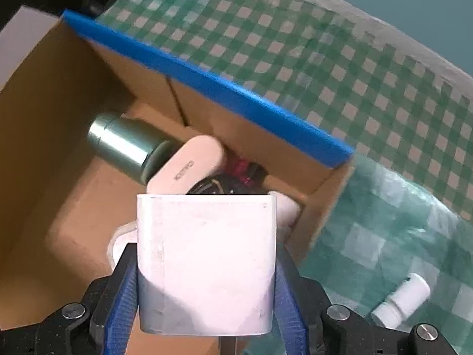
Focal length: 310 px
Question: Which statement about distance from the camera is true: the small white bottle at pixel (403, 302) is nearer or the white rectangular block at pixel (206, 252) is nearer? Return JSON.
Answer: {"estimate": "the white rectangular block is nearer"}

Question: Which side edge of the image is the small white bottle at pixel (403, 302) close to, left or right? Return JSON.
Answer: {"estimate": "right"}

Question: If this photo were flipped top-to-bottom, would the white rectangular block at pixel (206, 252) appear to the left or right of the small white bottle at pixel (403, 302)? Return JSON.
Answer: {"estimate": "left"}

